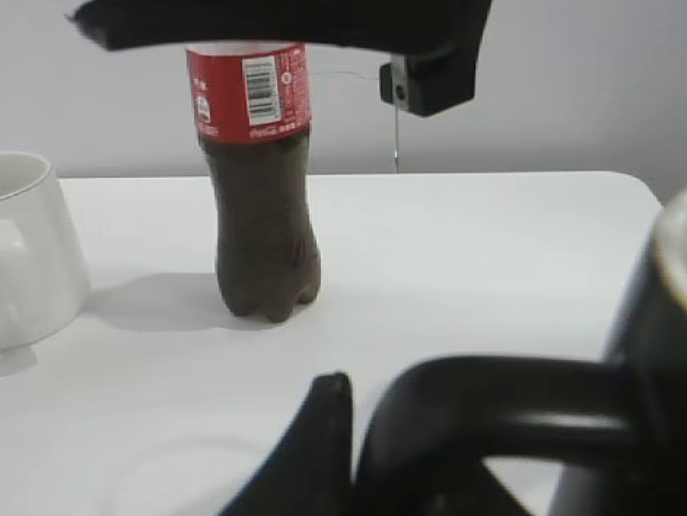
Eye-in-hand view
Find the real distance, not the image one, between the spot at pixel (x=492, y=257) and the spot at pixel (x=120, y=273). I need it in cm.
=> 24.5
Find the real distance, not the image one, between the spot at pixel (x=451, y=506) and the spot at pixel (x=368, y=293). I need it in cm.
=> 36.1
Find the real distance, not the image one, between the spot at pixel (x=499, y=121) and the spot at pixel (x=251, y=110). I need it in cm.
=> 31.6
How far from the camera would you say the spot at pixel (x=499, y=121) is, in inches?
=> 24.1
